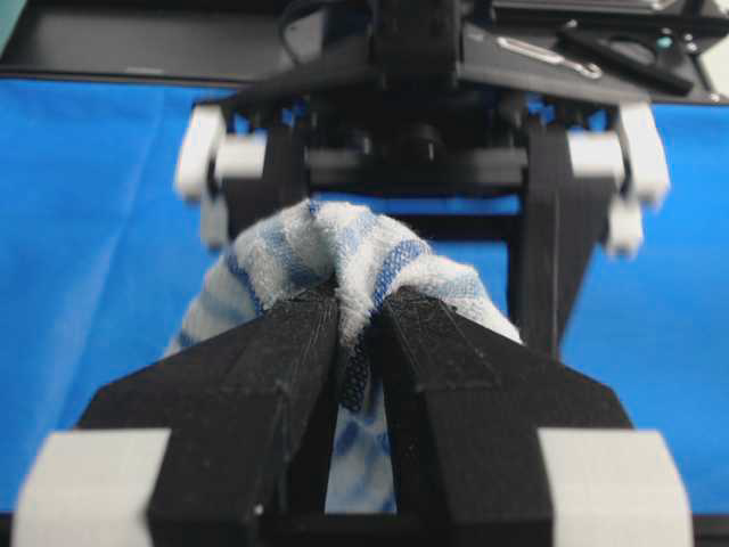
Depth-wise, point 144,38 or point 112,180: which comes first?
point 112,180
Depth-wise, point 87,136 or point 64,267: which comes first?
point 64,267
Depth-wise, point 681,266 or point 93,120: which comes first?
point 681,266
how far apart point 52,221 and point 681,266
Use centimetres.
approximately 48.2cm
what depth is point 52,221 at
Use centimetres.
approximately 56.2cm
In the actual world, point 112,180 is how far from point 144,38? Use centimetres.
approximately 23.2cm
